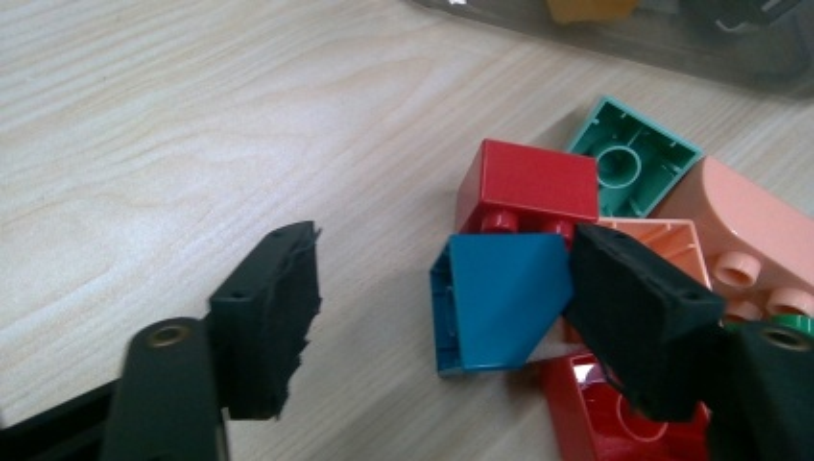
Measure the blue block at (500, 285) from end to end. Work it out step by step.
Physical size ≈ 3.1 cm
Endpoints: (497, 236), (507, 368)
Size in the image = √((507 − 497)² + (368 − 236)²) = 132 px
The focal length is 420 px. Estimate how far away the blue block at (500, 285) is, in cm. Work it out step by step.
Depth = focal length × physical size / size in the image = 420 × 3.1 / 132 = 9.9 cm
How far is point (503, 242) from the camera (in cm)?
10.3
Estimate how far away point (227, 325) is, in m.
0.07
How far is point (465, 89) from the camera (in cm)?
15.6
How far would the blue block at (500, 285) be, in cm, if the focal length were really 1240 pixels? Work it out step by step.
Depth = focal length × physical size / size in the image = 1240 × 3.1 / 132 = 29.1 cm
